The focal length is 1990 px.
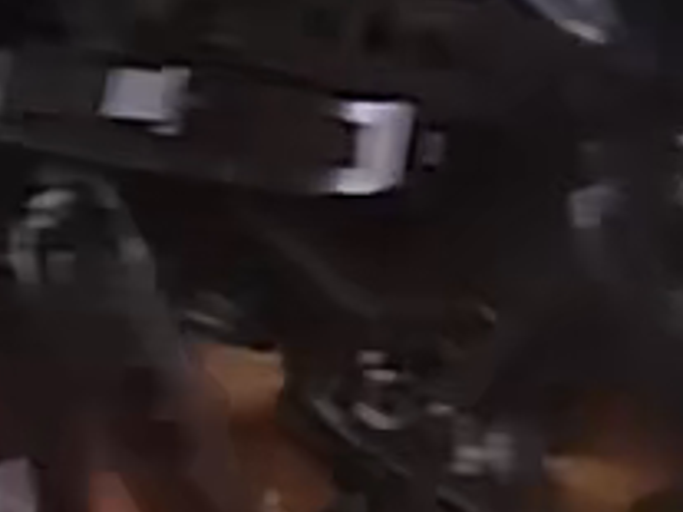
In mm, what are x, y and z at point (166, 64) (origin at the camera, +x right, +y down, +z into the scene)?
(-27, -30, 314)

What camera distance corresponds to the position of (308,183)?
12.46 inches

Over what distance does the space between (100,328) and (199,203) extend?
2.7 centimetres

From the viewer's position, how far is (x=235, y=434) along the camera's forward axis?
32.7 cm

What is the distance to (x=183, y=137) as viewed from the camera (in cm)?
31.4

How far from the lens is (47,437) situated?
332 millimetres

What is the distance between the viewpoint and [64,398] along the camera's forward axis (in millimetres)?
327

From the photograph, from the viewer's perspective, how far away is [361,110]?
31.7cm

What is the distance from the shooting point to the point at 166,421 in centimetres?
32.0

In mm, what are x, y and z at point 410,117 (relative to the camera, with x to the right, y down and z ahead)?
(11, -22, 315)

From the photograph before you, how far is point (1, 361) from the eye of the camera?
331 mm

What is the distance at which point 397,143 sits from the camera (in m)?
0.315

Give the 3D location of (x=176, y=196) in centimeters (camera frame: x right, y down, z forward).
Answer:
(-2.7, -1.0, 32.8)

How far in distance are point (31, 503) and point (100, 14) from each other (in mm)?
79

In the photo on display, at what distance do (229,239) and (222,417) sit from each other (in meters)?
0.029
